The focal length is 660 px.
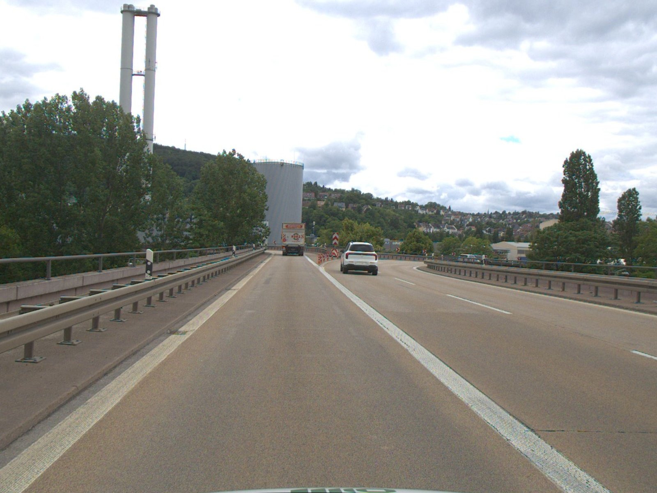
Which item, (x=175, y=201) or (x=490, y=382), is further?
(x=175, y=201)

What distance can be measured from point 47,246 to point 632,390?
73.3 m

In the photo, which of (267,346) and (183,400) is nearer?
(183,400)

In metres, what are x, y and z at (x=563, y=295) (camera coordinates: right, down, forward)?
(8.09, 1.61, 23.04)

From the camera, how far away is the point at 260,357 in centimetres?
899

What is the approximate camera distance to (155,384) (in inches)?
280

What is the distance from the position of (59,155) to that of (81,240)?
905 centimetres

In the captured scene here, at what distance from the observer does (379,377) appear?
7871 mm

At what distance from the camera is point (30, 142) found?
7751 centimetres

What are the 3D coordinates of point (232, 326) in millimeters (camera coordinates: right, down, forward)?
(-1786, 1425, 12278)

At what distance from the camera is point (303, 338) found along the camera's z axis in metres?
10.9

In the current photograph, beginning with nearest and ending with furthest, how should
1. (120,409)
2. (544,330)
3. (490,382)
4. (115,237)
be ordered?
(120,409) < (490,382) < (544,330) < (115,237)

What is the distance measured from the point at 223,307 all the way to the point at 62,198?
6534 cm

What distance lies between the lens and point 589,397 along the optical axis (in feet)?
23.1

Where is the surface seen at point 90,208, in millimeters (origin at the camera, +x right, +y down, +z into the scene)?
(-26382, -4000, 72689)

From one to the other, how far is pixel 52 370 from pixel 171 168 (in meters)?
69.7

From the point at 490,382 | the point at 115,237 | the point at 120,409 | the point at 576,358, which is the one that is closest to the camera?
the point at 120,409

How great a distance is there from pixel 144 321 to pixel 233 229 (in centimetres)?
6740

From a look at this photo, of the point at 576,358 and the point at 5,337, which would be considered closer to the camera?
the point at 5,337

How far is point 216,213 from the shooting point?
7719 centimetres

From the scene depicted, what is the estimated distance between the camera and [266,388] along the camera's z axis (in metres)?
7.23

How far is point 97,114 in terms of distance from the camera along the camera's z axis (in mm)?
74606

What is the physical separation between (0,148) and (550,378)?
8090 cm
